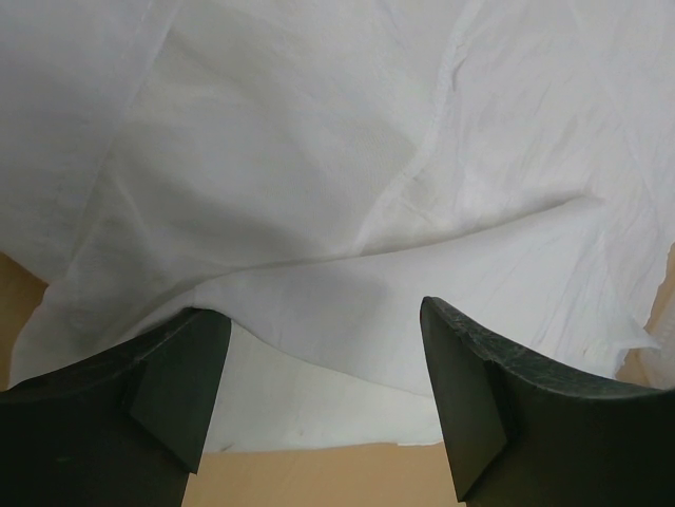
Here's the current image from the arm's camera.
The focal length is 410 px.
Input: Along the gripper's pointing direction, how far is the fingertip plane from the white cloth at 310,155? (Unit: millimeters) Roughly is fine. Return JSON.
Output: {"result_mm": 43}
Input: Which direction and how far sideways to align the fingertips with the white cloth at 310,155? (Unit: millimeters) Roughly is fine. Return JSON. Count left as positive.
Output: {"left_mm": 5}
